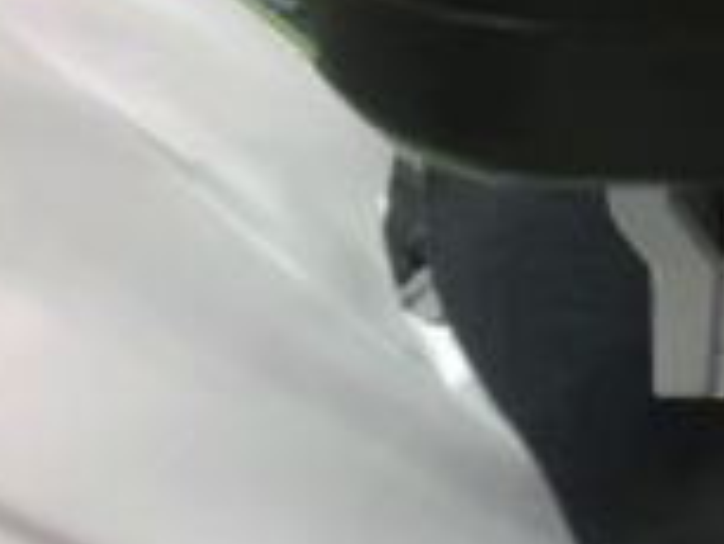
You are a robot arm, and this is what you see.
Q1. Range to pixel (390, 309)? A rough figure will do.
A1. About 72 cm.

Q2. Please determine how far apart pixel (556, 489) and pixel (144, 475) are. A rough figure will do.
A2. About 30 cm.

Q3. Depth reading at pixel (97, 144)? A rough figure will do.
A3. About 56 cm.

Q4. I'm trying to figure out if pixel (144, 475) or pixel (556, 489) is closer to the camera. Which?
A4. Pixel (144, 475).

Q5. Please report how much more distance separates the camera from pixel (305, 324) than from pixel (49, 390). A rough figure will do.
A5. About 18 cm.

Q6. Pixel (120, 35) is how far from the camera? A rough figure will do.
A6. About 64 cm.

